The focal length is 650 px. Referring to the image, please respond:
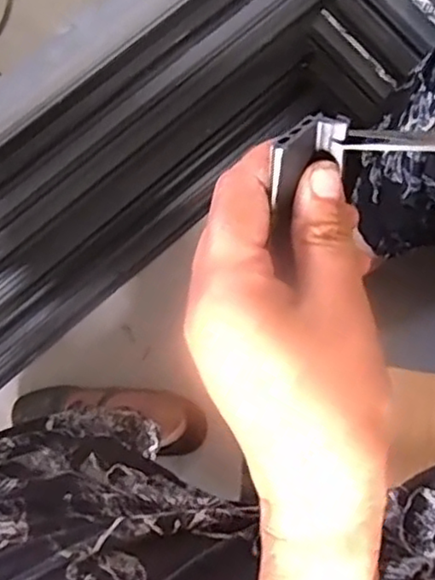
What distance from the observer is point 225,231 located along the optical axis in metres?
0.225

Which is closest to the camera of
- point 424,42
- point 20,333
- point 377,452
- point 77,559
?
point 377,452

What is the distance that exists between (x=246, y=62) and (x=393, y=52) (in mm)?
164

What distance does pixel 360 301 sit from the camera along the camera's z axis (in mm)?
231

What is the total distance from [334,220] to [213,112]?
1.865 ft

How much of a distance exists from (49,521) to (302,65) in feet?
1.920

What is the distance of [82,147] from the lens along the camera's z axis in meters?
0.655

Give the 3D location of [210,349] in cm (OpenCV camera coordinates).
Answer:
(-0.3, 2.0, 23.2)

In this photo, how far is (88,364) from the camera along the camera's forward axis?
0.972 m

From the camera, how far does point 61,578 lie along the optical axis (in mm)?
389

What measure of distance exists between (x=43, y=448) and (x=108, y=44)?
0.348 meters

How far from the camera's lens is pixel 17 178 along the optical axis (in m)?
0.622

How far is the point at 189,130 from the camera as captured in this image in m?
0.773

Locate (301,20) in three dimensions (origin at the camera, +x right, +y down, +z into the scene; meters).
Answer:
(0.096, -0.311, 0.733)

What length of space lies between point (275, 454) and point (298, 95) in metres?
0.657

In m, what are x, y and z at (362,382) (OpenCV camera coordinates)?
(0.047, 0.029, 0.219)

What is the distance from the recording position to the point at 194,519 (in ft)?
1.477

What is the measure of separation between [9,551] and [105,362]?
583 mm

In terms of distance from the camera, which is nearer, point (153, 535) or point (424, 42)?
point (153, 535)

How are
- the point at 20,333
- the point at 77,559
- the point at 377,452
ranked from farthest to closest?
the point at 20,333, the point at 77,559, the point at 377,452

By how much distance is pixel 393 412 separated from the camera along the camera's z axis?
0.565 m

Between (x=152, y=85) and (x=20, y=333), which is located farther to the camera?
(x=20, y=333)
